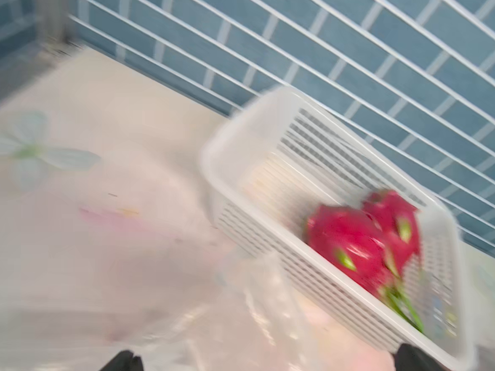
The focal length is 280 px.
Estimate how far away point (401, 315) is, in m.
0.337
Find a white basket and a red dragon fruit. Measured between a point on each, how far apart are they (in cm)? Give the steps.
White basket: pixel (283, 159), depth ≈ 49.7 cm
Red dragon fruit: pixel (387, 208), depth ≈ 38.4 cm
Difference across the image ≈ 15.5 cm
Depth difference = 49.7 - 38.4 = 11.3 cm
Total distance = √(difference across the image² + depth difference²) = √(15.5² + 11.3²) = 19.2 cm
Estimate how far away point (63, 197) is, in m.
0.305
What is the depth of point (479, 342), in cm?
47.4
